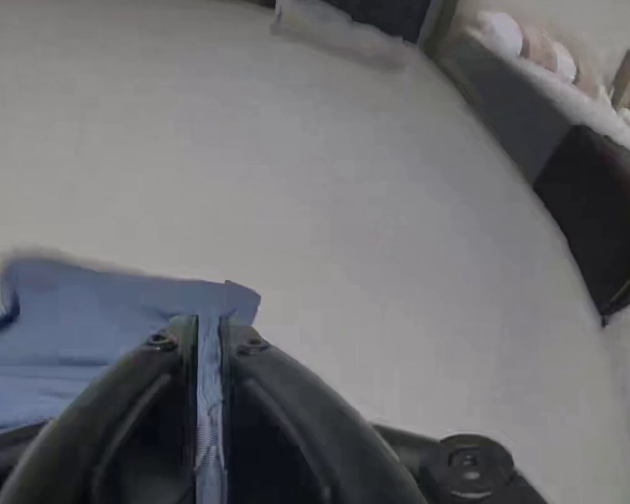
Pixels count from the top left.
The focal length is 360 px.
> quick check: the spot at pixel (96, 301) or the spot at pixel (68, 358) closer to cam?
The spot at pixel (68, 358) is closer.
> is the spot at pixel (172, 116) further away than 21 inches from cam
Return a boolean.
False
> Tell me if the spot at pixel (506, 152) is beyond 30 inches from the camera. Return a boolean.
True
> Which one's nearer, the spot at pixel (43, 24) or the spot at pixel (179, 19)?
The spot at pixel (43, 24).
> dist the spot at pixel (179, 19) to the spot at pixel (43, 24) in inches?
The distance is about 11 inches.
